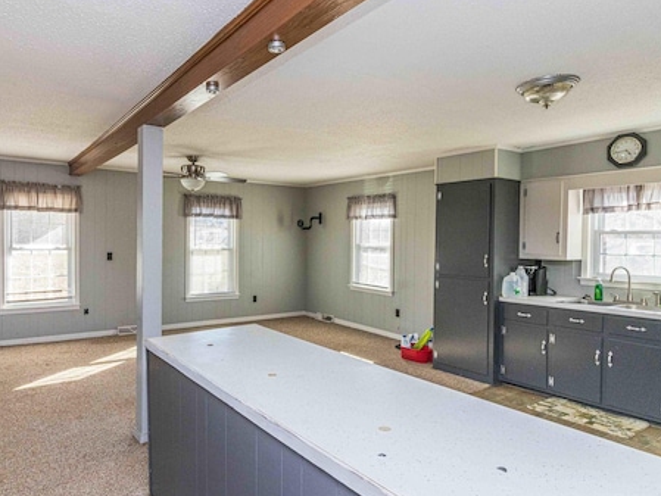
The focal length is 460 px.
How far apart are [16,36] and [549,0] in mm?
2323

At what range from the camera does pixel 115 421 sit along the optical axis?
3367mm

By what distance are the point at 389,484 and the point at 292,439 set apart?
356mm

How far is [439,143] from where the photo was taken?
4.53 meters

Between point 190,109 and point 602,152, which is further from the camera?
point 602,152

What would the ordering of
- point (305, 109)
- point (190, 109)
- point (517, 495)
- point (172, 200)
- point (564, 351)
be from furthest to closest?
point (172, 200)
point (564, 351)
point (305, 109)
point (190, 109)
point (517, 495)

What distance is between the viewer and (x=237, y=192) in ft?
24.0

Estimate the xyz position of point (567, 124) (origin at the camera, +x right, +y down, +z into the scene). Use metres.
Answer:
(1.88, -0.99, 3.90)

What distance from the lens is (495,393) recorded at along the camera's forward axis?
4352 millimetres

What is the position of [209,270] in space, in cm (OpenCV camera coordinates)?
(-191, 35, 710)

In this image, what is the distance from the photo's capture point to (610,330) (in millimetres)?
3892

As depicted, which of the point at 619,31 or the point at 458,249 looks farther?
the point at 458,249

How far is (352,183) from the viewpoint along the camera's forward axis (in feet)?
23.7

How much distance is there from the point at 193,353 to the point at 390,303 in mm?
4747

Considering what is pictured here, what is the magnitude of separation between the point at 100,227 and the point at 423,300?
4423 mm

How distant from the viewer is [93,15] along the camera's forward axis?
1898 millimetres

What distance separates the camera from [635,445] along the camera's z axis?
11.0 feet

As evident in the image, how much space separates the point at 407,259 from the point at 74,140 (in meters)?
4.26

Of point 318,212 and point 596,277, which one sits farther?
point 318,212

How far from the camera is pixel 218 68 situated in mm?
2189

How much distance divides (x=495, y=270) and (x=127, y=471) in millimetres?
3615

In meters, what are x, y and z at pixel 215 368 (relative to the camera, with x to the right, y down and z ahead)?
(-0.48, 0.50, 1.87)

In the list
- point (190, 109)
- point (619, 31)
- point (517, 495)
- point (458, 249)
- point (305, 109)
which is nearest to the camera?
point (517, 495)
